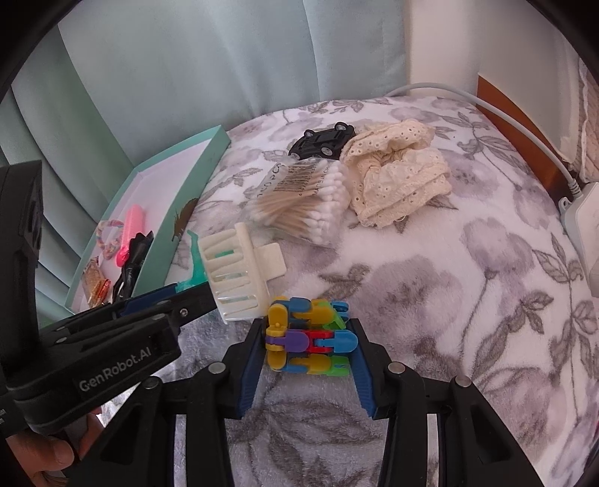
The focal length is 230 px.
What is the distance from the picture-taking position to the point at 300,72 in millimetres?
232

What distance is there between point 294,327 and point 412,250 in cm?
9.0

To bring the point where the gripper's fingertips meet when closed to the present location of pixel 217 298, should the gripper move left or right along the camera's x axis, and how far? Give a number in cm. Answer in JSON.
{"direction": "left", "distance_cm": 4.9}

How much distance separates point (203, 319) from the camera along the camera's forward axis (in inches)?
6.11

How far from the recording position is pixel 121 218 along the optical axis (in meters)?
0.299

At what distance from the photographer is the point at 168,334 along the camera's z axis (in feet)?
0.248

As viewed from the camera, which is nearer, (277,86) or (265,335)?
(265,335)

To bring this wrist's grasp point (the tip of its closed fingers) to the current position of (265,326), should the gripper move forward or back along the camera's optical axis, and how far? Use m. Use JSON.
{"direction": "back", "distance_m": 0.022}

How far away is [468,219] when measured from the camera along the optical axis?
0.437 ft

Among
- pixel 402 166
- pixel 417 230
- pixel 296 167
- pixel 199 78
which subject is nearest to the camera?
pixel 402 166

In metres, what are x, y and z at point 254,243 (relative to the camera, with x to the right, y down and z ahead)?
(-0.038, -0.016, 0.177)

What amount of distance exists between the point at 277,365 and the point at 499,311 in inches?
5.13

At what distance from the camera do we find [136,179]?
341 millimetres

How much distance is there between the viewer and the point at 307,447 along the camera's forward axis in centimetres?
9.6

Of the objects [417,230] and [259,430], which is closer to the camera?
[259,430]

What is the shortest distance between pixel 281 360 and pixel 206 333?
7.9 centimetres

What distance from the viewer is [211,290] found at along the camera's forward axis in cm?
13.1

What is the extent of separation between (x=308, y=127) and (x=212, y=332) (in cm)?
24.9

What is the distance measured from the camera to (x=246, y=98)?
10.58 inches

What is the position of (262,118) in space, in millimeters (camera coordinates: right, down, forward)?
(-62, -217, 291)

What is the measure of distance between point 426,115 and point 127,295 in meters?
0.383

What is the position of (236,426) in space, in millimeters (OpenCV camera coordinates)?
(-41, 99, 110)

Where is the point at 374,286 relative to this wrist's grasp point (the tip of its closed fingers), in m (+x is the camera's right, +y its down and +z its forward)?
(0.041, -0.023, 0.003)

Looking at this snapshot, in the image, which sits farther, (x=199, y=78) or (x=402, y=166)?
(x=199, y=78)

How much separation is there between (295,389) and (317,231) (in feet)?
0.308

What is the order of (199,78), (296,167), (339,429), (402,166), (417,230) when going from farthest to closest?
(199,78) > (296,167) > (417,230) > (402,166) > (339,429)

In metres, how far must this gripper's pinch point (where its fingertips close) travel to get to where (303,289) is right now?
0.026
